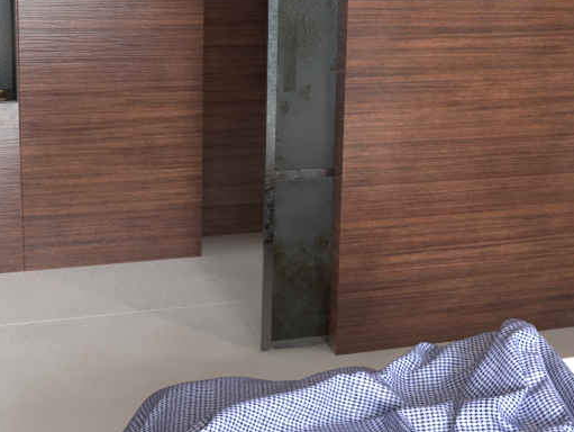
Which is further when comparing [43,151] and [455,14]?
[43,151]

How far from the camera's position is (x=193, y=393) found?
2420 mm

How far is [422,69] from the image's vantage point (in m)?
3.65

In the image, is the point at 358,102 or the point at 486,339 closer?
the point at 486,339

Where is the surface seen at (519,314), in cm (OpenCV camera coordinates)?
(94, 39, 410)

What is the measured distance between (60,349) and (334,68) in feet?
4.92

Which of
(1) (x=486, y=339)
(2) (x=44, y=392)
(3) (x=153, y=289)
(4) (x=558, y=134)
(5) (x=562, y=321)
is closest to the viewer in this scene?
(1) (x=486, y=339)

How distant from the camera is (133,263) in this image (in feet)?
15.8

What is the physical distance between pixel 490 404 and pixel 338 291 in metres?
1.61

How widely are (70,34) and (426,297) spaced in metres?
1.96

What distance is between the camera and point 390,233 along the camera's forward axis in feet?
12.5

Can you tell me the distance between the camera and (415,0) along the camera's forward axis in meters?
3.57

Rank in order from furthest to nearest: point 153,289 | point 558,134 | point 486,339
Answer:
point 153,289 → point 558,134 → point 486,339

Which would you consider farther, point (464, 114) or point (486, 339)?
point (464, 114)

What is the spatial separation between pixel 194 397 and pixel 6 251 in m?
2.48

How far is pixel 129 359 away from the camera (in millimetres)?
3809

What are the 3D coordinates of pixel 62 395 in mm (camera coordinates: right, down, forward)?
(-778, 614, 3525)

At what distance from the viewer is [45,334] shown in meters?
4.00

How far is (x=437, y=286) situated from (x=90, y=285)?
1.58 m

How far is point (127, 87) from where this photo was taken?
457cm

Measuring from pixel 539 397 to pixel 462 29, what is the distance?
176 centimetres

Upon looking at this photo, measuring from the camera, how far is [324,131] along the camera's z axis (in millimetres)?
3707

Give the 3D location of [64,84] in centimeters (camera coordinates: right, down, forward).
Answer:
(-101, -59, 447)
